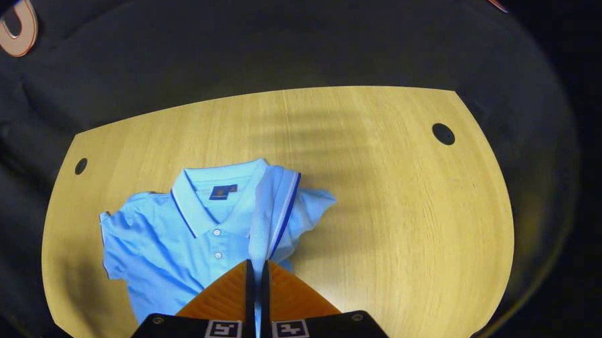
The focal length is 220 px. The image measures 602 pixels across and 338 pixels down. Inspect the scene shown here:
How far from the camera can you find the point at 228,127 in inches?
14.37

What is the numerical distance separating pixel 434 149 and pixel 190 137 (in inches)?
17.96

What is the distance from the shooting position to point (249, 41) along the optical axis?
26.4 centimetres

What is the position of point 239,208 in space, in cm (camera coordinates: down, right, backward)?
(6.1, -8.3, -27.7)

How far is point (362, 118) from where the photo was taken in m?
0.371

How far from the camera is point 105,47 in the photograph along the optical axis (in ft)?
0.573

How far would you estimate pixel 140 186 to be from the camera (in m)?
0.306

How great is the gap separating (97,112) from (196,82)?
0.972 feet

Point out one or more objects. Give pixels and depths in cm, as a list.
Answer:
- collar (219, 191): 29.6 cm
- sleeve (269, 218): 15.0 cm

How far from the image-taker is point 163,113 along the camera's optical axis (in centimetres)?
39.4

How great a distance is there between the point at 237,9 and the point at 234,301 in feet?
1.122

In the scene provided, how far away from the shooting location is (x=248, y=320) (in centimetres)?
6.9

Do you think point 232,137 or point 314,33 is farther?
point 232,137

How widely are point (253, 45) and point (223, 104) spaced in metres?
0.166

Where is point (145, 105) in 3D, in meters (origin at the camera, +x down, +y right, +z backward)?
(-0.165, -0.336, -0.363)

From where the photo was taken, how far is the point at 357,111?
379mm

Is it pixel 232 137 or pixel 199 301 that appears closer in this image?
pixel 199 301

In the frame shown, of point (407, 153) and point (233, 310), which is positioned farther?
point (407, 153)
